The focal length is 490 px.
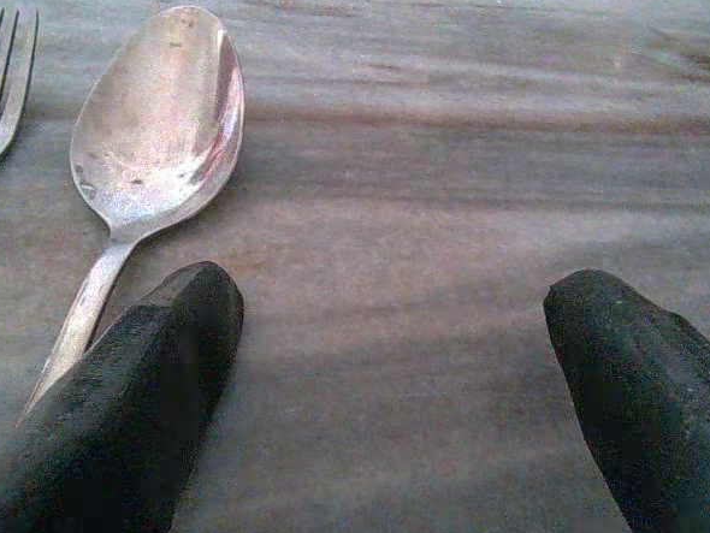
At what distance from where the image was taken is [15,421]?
8.4cm

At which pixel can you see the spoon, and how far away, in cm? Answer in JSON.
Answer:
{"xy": [161, 111], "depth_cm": 12.1}

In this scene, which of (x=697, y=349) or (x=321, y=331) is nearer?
(x=697, y=349)

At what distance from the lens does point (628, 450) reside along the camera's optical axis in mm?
71

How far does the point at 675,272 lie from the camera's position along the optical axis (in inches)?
5.13

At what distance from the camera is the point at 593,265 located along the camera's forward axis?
0.13 m

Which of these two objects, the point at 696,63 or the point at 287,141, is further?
the point at 696,63

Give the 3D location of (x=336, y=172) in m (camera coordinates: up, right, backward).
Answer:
(0.026, -0.005, -0.135)

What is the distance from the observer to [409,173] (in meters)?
0.14

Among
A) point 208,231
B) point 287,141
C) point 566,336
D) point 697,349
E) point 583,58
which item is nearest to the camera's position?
point 697,349

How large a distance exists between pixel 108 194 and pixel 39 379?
4.6 centimetres

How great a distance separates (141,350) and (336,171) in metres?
0.08

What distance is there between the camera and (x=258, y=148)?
13.6cm

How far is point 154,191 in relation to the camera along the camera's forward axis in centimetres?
11.7

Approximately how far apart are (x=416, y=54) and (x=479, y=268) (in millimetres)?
101

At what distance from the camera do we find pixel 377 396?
0.319 feet

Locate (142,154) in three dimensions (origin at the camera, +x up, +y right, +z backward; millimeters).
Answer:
(28, -53, -119)

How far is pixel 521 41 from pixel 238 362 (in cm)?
17.9
